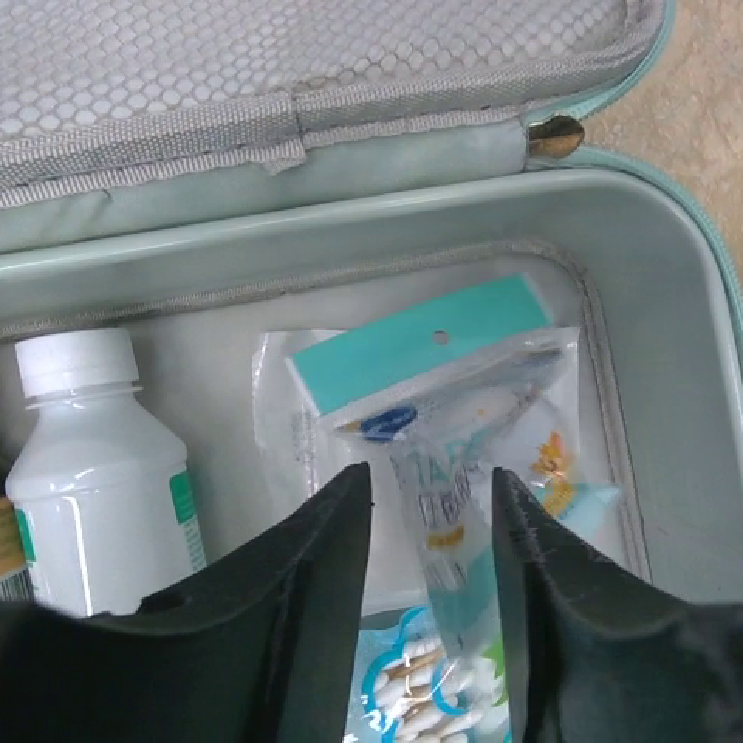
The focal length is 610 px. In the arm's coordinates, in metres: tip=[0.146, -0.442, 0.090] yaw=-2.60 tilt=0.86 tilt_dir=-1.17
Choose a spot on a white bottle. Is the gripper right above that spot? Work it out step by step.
White bottle: pixel (98, 483)
Where the gripper would land: (417, 460)
Offset right in the image ≈ -0.086 m
Offset up in the image ≈ -0.005 m
Image right, in the arm's axes = (cos(yaw), sin(yaw)) = (cos(-2.60), sin(-2.60)) = (-0.857, -0.516)
Image up, in the arm's axes = (-sin(yaw), cos(yaw)) = (0.516, -0.857)
Move = offset right × image right + offset up × image up = -0.086 × (-0.857, -0.516) + (-0.005) × (0.516, -0.857) = (0.071, 0.049) m
New position = tip + move = (0.146, -0.442) + (0.071, 0.049) = (0.217, -0.393) m
Distance to move = √(0.071² + 0.049²) = 0.086 m
Lined up (within 0.02 m)? 0.086 ≥ 0.02, so no
